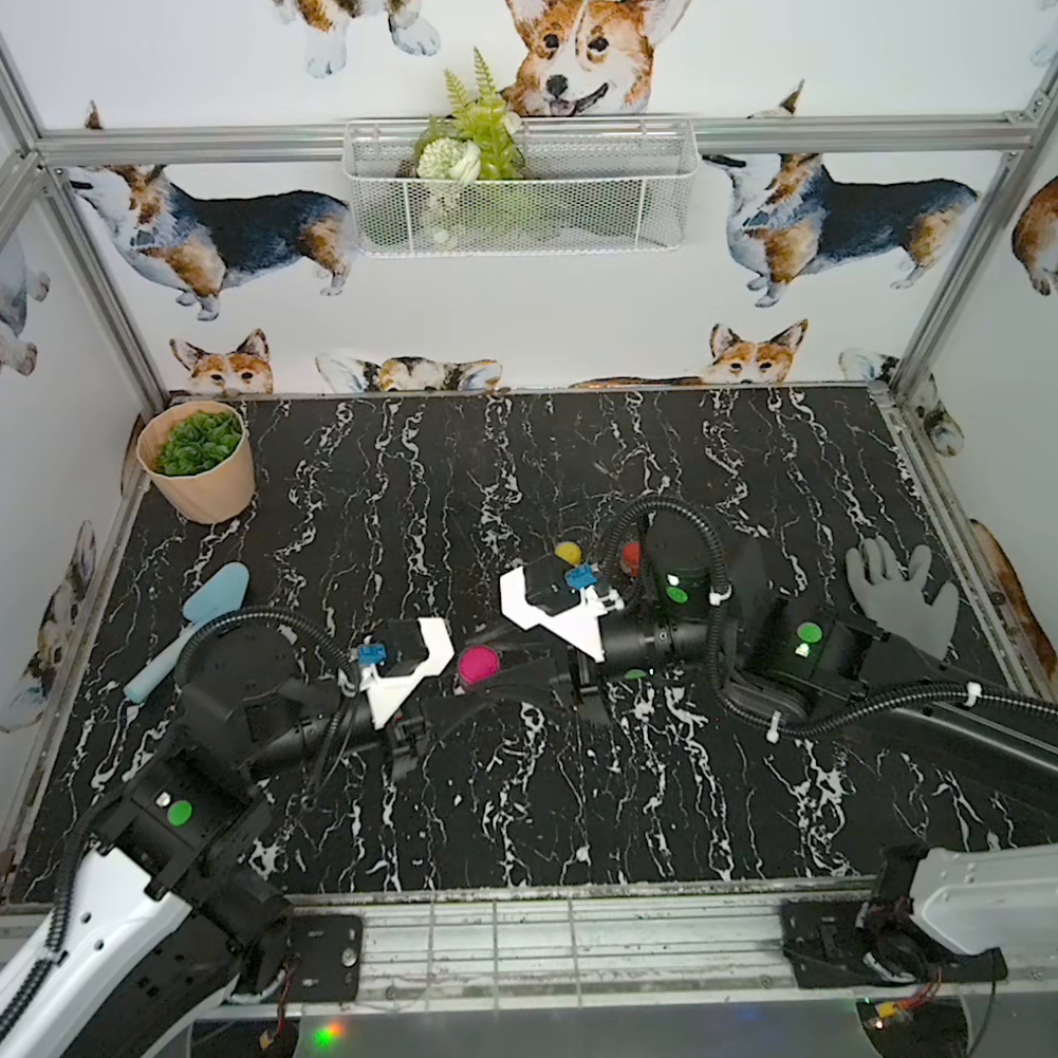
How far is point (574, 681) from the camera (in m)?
0.56
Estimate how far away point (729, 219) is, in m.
1.07
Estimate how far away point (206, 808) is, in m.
0.52
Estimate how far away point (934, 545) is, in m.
1.06
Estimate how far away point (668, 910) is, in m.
0.79
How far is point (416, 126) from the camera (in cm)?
89.7
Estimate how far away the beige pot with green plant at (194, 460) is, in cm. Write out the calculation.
Actual size ~ 17.8 cm
Endpoints: (185, 396), (204, 525)
Size in pixels = sqrt((204 - 185)**2 + (525 - 396)**2) = 130 px
Focal length ~ 790 px
Depth = focal length * actual size / size in pixels = 790 * 17.8 / 130 = 108.2 cm
